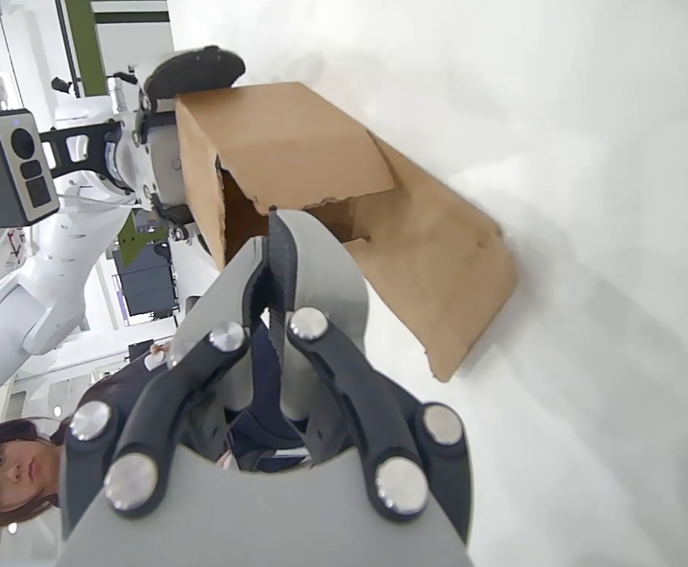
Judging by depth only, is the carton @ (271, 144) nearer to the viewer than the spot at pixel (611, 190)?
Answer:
No
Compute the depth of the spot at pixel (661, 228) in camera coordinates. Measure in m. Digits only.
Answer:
0.094
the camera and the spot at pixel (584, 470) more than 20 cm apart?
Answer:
No
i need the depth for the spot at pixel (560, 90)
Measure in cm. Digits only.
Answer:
10.0
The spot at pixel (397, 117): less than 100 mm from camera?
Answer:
No
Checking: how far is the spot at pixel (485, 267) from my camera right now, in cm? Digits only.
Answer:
14.0
